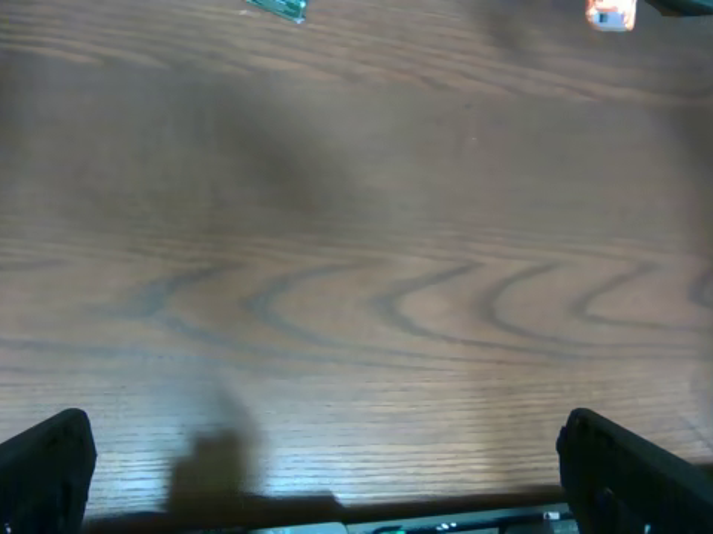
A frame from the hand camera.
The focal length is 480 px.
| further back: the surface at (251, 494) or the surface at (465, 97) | the surface at (465, 97) |
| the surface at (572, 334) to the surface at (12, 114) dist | 53.7 cm |
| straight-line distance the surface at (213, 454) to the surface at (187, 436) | 2.4 cm |
